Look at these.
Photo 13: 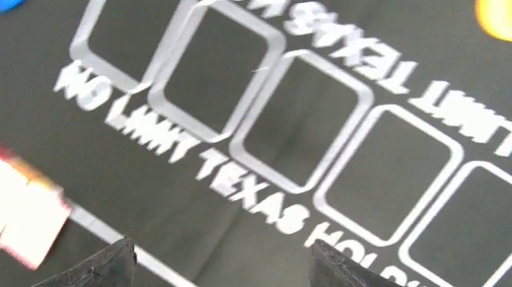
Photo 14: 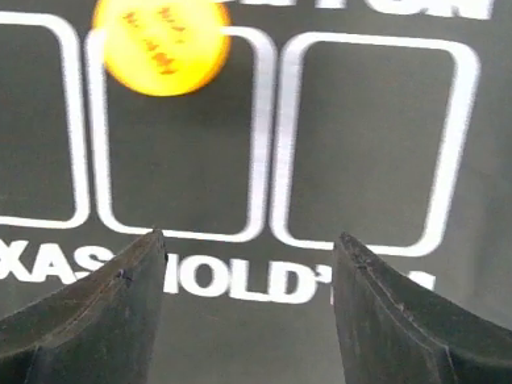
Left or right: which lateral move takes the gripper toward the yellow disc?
left
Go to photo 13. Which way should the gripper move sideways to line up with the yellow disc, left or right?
right
